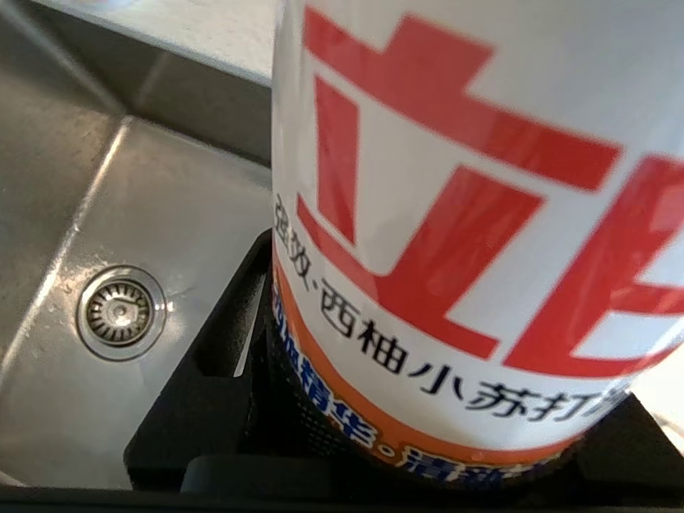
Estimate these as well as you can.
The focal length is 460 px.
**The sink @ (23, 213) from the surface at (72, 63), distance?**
Around 171 millimeters

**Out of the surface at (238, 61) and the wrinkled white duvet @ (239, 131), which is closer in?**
Not in this picture

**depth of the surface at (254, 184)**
Around 577 millimeters

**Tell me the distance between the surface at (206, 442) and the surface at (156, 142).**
Around 597 millimeters

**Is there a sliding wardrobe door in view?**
No

